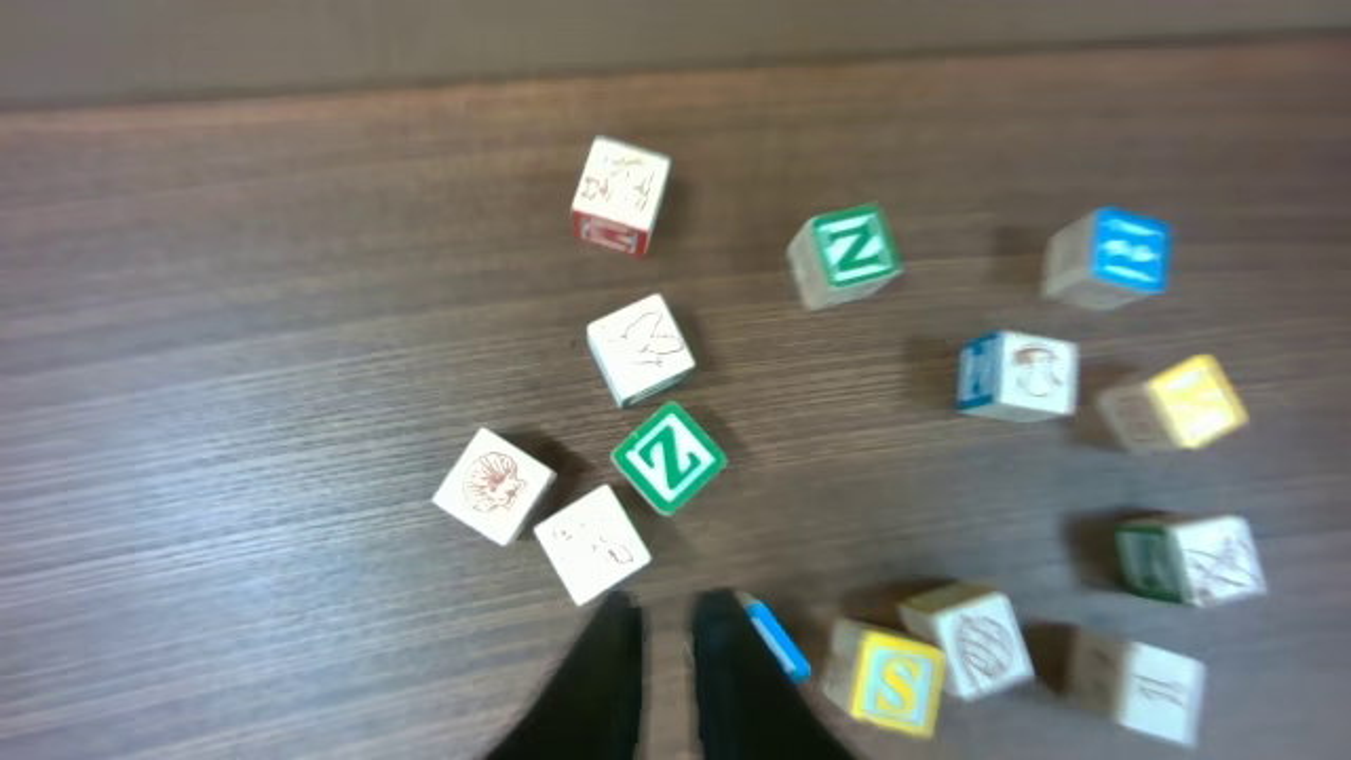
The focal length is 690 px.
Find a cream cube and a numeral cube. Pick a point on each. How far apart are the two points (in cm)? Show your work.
Cream cube: at (490, 492), depth ≈ 23.2 cm
Numeral cube: at (1109, 252), depth ≈ 26.7 cm
Difference in the image plane ≈ 24.9 cm
Depth difference = 26.7 - 23.2 = 3.5 cm
Distance = sqrt(difference in the image plane^2 + depth difference^2) = sqrt(24.9^2 + 3.5^2) = 25.1 cm
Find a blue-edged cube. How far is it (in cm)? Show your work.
Pixel: (1020, 368)
Opposite edges: (1015, 421), (1021, 335)
Apparent span = sqrt((1021 - 1015)^2 + (421 - 335)^2) = 86 px
Actual span ≈ 3.4 cm
Depth = focal length * actual span / apparent span = 690 * 3.4 / 86 = 27.3 cm
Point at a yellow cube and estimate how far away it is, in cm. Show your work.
Pixel: (1170, 412)
Opposite edges: (1159, 374), (1187, 447)
Apparent span = sqrt((1187 - 1159)^2 + (447 - 374)^2) = 78 px
Actual span ≈ 3.0 cm
Depth = focal length * actual span / apparent span = 690 * 3.0 / 78 = 26.5 cm
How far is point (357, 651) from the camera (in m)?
0.248
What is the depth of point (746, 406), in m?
0.277
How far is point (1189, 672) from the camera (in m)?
0.244
